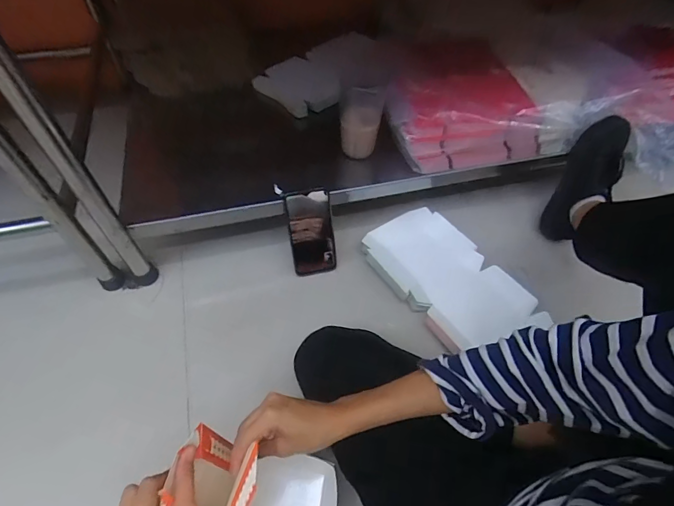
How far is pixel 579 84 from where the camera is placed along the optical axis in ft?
2.318

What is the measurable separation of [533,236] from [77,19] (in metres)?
0.964

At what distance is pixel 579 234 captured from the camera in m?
0.650

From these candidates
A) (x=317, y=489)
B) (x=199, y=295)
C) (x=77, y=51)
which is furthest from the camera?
(x=77, y=51)

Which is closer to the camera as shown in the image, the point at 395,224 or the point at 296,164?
the point at 395,224

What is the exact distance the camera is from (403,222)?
75.9 cm

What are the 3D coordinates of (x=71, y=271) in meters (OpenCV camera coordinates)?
(-0.507, 0.036, 0.736)

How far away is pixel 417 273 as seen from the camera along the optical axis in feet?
2.258

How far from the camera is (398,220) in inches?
30.00

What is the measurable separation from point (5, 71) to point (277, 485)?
21.43 inches

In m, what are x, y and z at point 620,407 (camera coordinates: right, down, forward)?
(0.215, 0.118, 0.294)

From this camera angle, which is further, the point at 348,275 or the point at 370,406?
the point at 348,275

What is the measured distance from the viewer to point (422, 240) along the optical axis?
736 millimetres

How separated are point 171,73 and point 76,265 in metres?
0.406

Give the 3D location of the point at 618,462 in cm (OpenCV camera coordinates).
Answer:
(26.5, 19.7, 36.3)

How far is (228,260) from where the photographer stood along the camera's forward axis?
2.377 feet

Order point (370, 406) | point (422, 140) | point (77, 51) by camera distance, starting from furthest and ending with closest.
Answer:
point (77, 51) > point (422, 140) > point (370, 406)

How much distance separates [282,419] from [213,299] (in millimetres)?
387

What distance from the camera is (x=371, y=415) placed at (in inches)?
15.41

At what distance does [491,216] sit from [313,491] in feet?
1.972

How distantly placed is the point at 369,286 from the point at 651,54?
73.1 cm

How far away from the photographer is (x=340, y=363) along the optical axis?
542 millimetres

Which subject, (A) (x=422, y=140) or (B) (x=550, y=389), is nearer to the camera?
(B) (x=550, y=389)
